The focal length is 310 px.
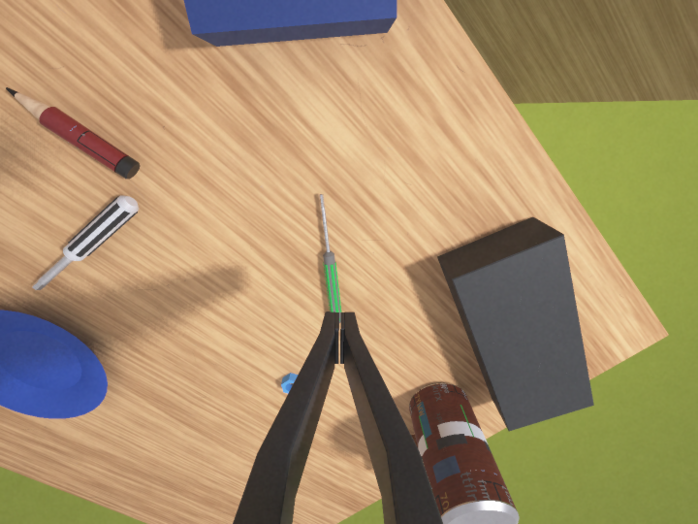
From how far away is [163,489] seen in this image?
42.1 centimetres

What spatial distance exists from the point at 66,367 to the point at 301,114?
0.342m

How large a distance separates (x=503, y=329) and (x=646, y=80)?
62.5cm

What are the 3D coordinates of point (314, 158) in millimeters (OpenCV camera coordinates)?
(-26, -79, 239)

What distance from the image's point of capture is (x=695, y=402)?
174.6cm

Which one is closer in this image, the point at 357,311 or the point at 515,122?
the point at 515,122

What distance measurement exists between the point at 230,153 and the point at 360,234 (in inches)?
4.66

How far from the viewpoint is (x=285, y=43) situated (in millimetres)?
207

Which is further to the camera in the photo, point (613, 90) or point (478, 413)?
point (613, 90)

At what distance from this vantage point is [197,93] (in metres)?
0.218

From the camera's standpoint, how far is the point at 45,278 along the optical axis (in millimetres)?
265

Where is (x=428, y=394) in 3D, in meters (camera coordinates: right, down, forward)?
(0.085, 0.140, 0.333)

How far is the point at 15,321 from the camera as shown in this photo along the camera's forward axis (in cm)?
28.3

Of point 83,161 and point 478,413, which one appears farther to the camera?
point 478,413

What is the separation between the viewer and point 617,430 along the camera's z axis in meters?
1.836

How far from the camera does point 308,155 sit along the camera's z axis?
23.8cm

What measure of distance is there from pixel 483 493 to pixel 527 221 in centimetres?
21.8
